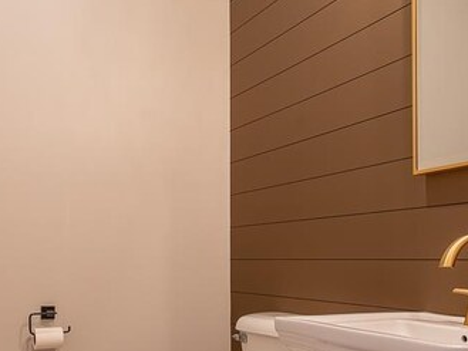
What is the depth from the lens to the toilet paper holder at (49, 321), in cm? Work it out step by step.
Edges: (27, 327), (70, 327)
True span across the line of sight ≈ 16.0 cm
Apparent span = 70 − 27 = 43 px
Focal length ≈ 630 px
Depth = focal length × true span / apparent span = 630 × 16.0 / 43 = 234.4 cm
